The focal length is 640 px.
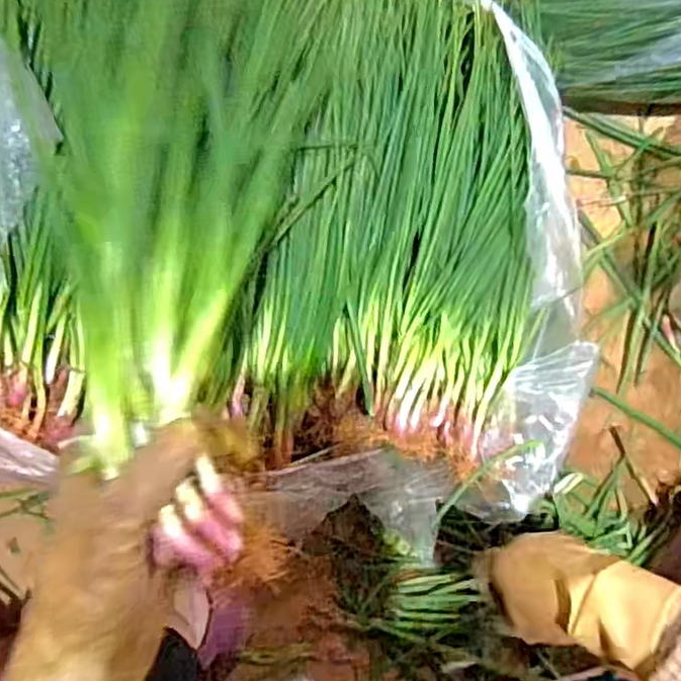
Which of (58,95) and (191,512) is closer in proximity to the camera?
(191,512)

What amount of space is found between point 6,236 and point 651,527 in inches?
26.70

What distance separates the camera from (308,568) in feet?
2.33

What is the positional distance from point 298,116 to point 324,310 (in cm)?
17.8

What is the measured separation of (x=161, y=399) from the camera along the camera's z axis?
276mm

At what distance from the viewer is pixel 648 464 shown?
2.368ft

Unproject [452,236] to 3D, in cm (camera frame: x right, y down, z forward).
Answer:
(11.7, -11.1, 65.8)

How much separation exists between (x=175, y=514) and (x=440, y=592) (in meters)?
0.49

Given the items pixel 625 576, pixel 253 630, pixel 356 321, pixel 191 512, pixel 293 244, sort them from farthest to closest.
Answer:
pixel 253 630 > pixel 356 321 > pixel 293 244 > pixel 625 576 > pixel 191 512

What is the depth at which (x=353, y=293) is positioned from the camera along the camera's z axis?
24.32 inches

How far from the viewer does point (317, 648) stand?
0.70 metres

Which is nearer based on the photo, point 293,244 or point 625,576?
point 625,576

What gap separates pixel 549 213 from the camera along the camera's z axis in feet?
2.19

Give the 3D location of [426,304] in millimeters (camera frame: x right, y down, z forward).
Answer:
(87, -39, 647)

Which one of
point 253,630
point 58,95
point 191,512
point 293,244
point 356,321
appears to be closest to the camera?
point 191,512

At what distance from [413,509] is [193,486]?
1.391 ft

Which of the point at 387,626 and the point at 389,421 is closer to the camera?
the point at 389,421

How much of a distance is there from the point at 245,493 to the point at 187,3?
1.436 ft

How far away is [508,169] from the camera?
0.66 meters

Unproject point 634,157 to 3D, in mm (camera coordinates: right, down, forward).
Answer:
(353, -222, 754)

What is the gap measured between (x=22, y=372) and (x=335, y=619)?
1.367 ft

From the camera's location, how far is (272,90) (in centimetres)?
52.8

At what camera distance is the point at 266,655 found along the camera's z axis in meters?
0.69
